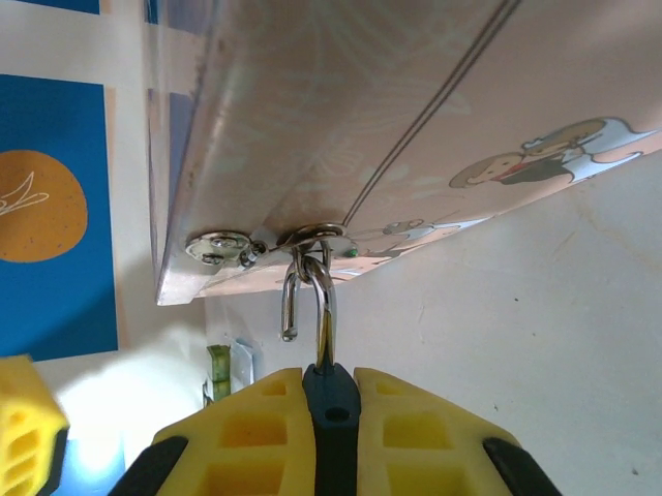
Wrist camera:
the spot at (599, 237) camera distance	8.8 cm
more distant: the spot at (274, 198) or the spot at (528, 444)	the spot at (528, 444)
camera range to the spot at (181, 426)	6.7 cm
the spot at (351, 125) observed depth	4.7 cm
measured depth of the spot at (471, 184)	7.6 cm
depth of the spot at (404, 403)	7.5 cm
